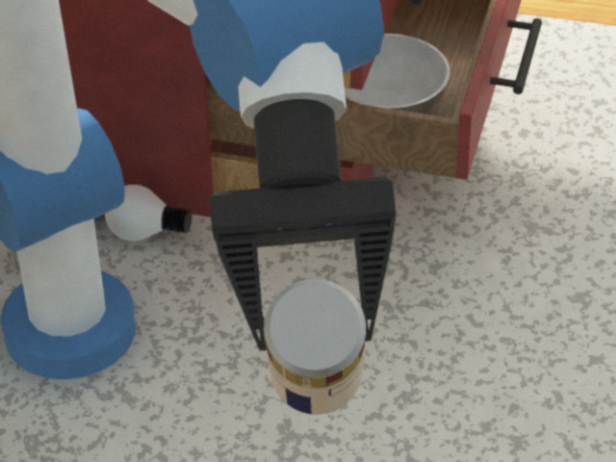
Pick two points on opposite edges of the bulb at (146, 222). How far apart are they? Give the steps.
Real size ≈ 4.8 cm
Opposite edges: (138, 239), (158, 198)
Size in pixels = √((158 - 138)² + (239 - 198)²) = 46 px
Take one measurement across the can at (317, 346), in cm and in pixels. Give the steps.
Real size ≈ 6.3 cm
Opposite edges: (266, 346), (364, 346)
Size in pixels = 364 - 266 = 98 px
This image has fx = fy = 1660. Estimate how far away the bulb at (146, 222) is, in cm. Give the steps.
Distance = focal length × real size / size in pixels = 1660 × 4.8 / 46 = 173.2 cm
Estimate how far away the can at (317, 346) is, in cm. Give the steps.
Distance = focal length × real size / size in pixels = 1660 × 6.3 / 98 = 106.7 cm
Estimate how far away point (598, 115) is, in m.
1.882
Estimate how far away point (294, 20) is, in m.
1.157
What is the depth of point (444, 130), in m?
1.617
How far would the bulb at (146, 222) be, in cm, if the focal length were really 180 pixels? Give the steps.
Distance = focal length × real size / size in pixels = 180 × 4.8 / 46 = 18.8 cm
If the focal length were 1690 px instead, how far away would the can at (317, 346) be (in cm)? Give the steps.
Distance = focal length × real size / size in pixels = 1690 × 6.3 / 98 = 108.6 cm
